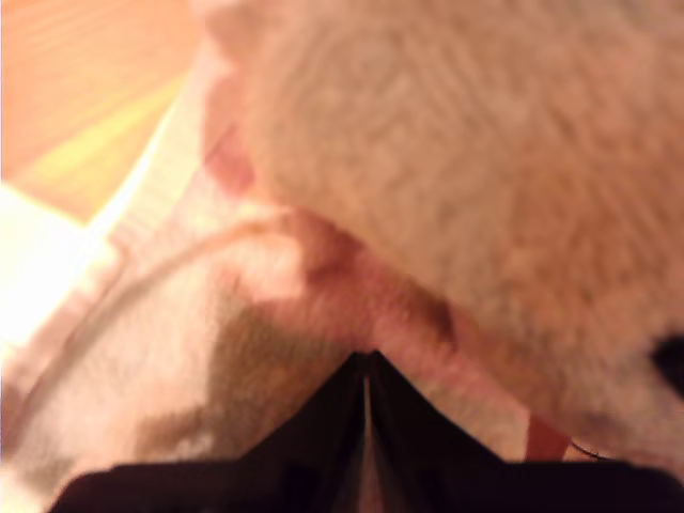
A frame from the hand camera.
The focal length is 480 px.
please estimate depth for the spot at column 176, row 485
That's 5.5 cm.
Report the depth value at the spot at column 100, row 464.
The depth is 11.0 cm.
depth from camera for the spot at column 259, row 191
Its depth is about 13.6 cm.
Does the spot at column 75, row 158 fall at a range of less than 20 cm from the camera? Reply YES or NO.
YES.
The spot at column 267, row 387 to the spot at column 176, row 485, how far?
roughly 6.8 cm
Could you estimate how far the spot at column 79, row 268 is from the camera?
It's 12.1 cm away.
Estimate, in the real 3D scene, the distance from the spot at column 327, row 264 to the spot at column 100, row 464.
That's roughly 7.1 cm.
